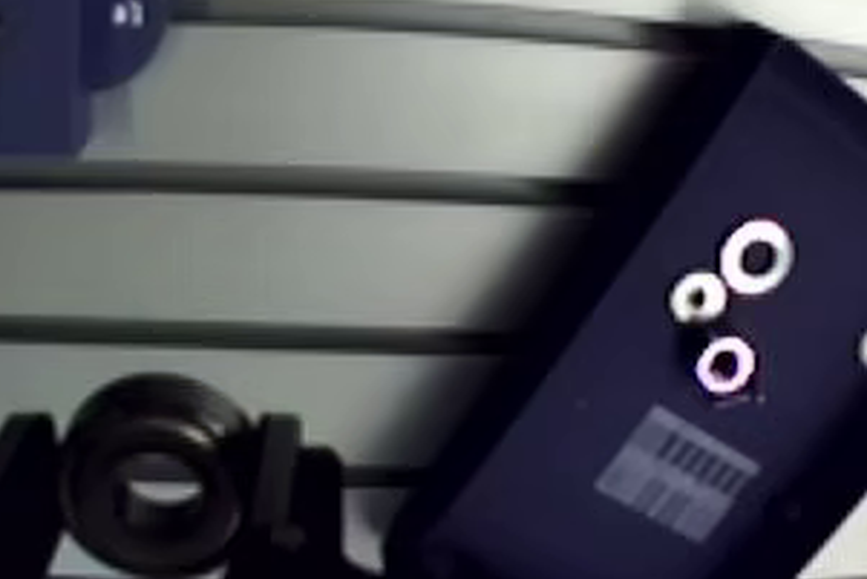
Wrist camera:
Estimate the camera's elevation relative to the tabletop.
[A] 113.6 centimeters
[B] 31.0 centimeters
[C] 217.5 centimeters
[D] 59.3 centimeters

B

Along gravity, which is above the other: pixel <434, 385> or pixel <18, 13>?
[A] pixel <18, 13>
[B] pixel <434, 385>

A

